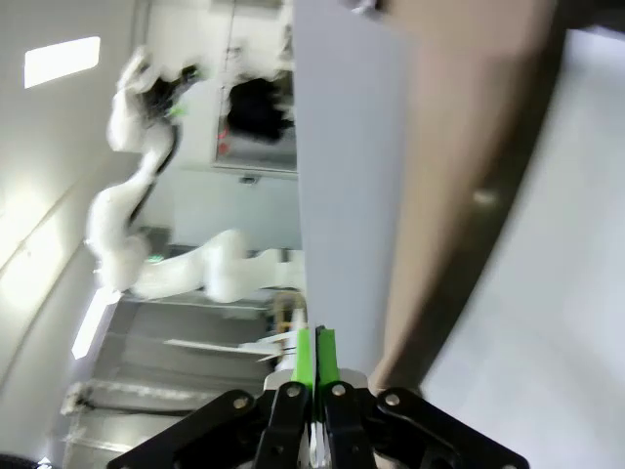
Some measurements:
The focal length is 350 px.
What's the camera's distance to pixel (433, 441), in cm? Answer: 7.8 centimeters.
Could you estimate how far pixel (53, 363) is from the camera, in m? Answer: 2.352 meters.
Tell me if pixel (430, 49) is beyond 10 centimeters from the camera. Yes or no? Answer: Yes.
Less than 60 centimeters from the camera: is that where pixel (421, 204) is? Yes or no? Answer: Yes.
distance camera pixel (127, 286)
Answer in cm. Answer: 92.4 centimeters.
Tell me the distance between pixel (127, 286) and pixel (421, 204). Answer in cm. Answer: 88.9 centimeters.
